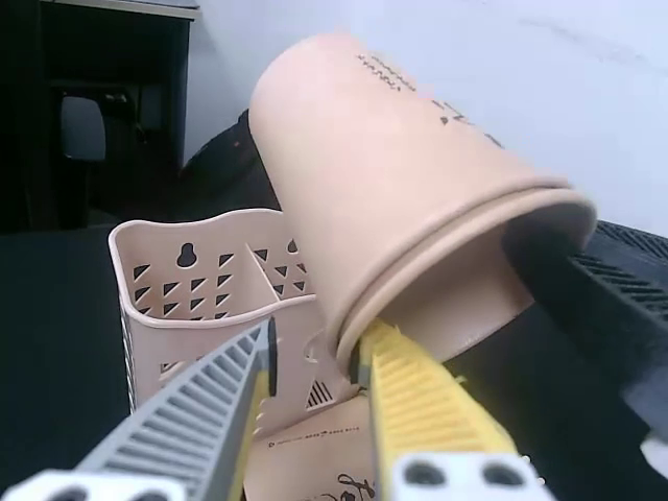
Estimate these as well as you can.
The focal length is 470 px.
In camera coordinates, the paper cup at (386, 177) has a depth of 11.9 centimetres.
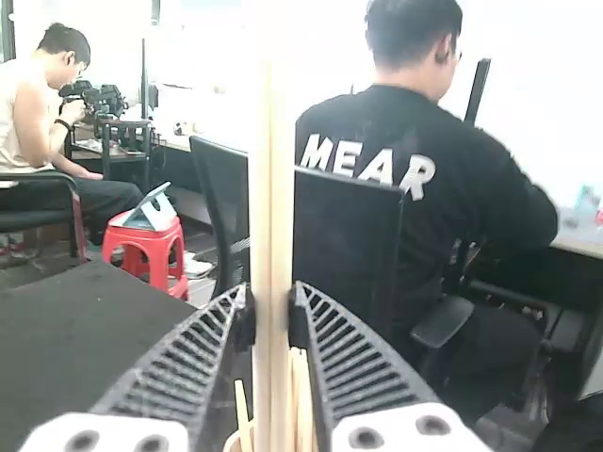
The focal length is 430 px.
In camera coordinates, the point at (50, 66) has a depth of 153.9 centimetres.
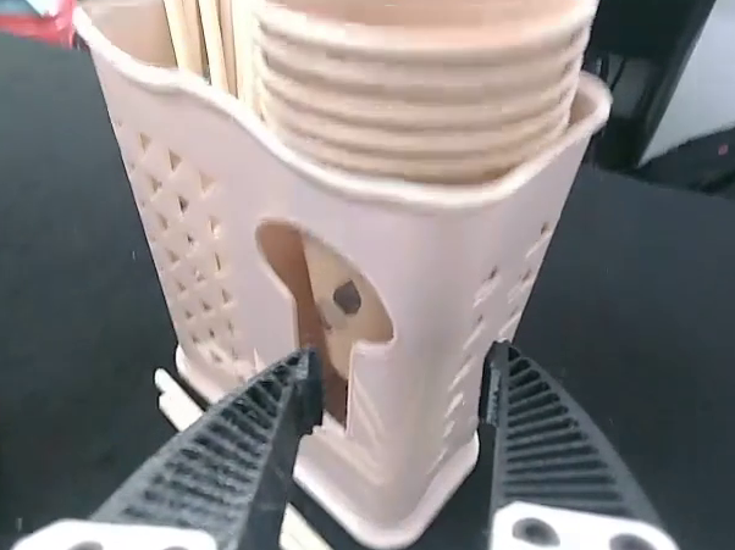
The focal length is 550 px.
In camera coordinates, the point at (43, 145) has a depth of 37.7 centimetres.
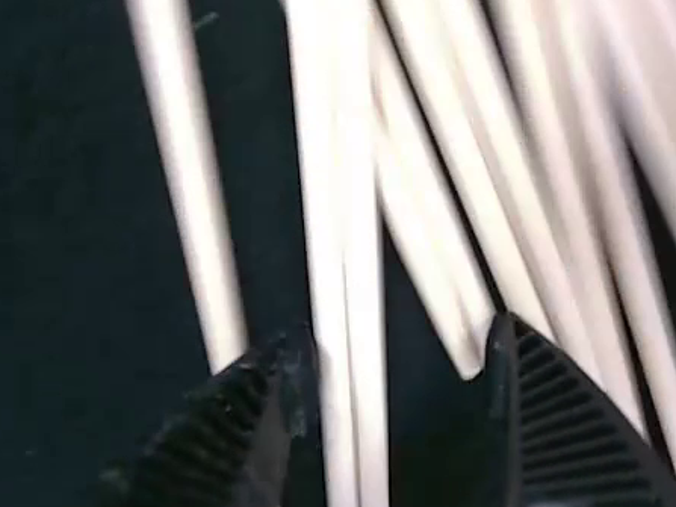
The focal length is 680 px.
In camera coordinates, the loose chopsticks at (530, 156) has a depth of 11.4 centimetres.
